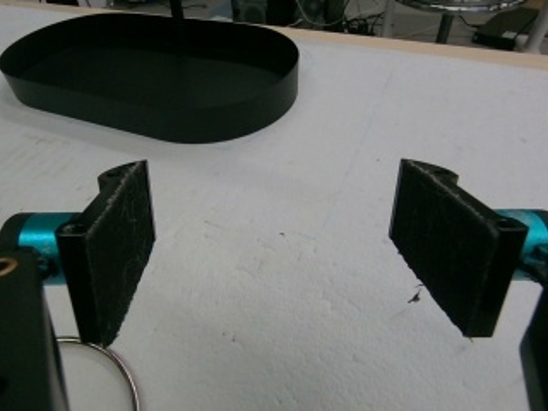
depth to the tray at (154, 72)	35.7 centimeters.
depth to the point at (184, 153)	26.6 centimeters.
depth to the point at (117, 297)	8.1 centimeters.
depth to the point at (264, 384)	15.4 centimeters.
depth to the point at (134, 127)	27.9 centimeters.
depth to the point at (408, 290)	18.5 centimeters.
